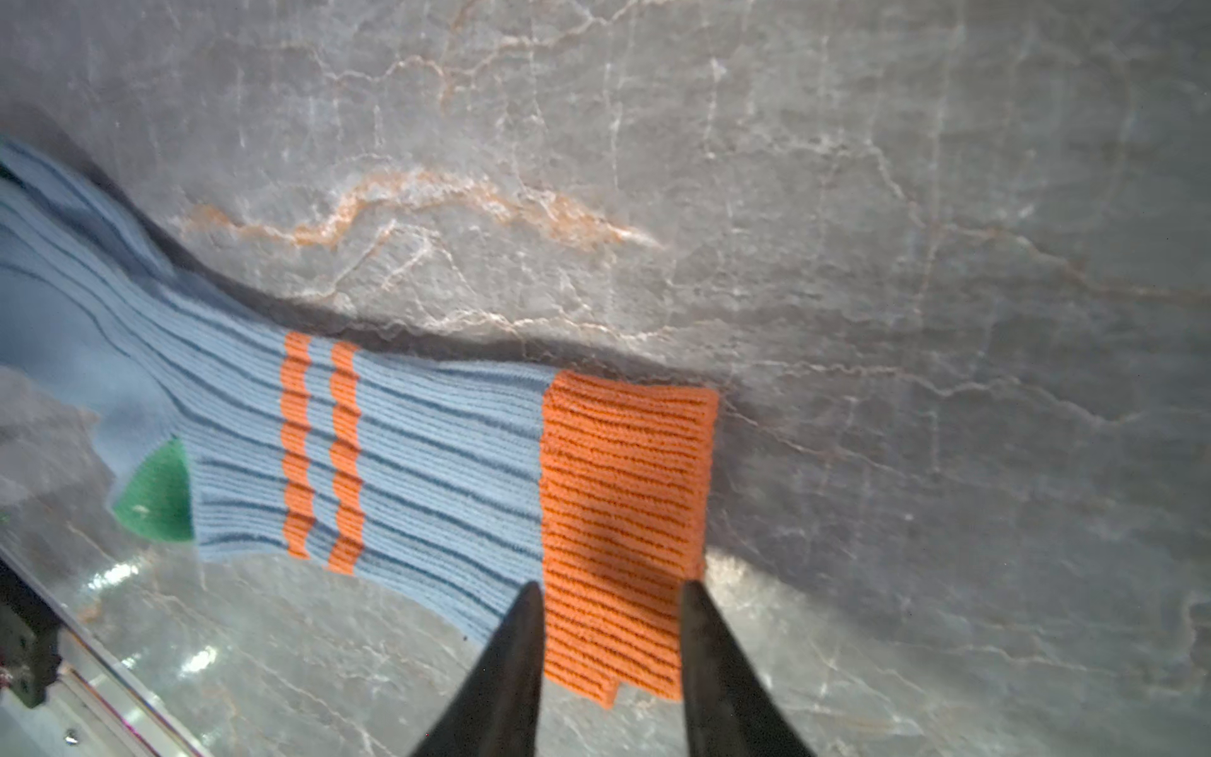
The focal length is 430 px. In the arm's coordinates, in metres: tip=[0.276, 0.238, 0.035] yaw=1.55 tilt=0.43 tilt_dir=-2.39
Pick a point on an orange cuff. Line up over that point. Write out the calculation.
Orange cuff: pixel (622, 472)
Spot straight below the gripper: (624, 579)
Error right in the picture ≈ -0.001 m
Error up in the picture ≈ 0.025 m
Picture right, in the arm's axes = (cos(yaw), sin(yaw)) = (cos(1.55), sin(1.55)) = (0.021, 1.000)
Picture up, in the arm's axes = (-sin(yaw), cos(yaw)) = (-1.000, 0.021)
Move = error right × picture right + error up × picture up = -0.001 × (0.021, 1.000) + 0.025 × (-1.000, 0.021) = (-0.025, 0.000) m
Target = tip + move = (0.276, 0.238) + (-0.025, 0.000) = (0.251, 0.238) m
Distance to move = √((-0.025)² + 0.000²) = 0.025 m
Lined up before the move (within 0.02 m)? 0.025 ≥ 0.02, so no
